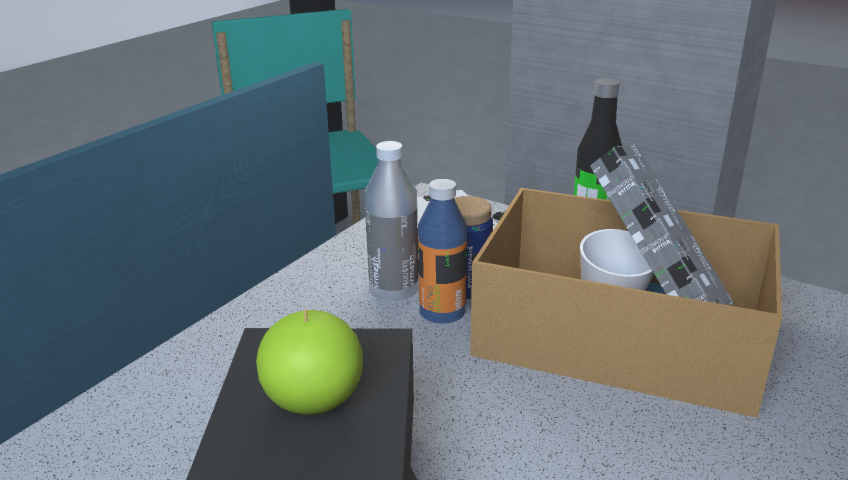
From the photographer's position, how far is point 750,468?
72.4cm

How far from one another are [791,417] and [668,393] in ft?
0.390

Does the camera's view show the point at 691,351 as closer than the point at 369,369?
No

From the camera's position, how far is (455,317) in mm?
937

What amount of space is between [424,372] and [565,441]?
0.174 m

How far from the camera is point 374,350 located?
702mm

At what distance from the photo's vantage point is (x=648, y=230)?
82.1 centimetres

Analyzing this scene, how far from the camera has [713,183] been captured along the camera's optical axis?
6.685 feet

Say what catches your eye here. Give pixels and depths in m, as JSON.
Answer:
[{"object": "bottle", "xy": [391, 227], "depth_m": 0.932}]

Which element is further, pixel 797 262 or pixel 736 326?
pixel 797 262

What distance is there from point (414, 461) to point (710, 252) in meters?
0.443

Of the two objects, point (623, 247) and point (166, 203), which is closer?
point (623, 247)

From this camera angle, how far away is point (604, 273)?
2.718 ft

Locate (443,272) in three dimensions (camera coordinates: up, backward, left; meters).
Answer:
(-0.037, -0.903, -0.022)

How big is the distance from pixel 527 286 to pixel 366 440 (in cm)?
28.0

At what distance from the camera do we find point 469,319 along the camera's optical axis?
0.943 metres

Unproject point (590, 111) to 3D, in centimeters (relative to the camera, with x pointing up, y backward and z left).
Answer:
(35.0, -214.8, -45.4)

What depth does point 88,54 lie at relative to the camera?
5246 millimetres
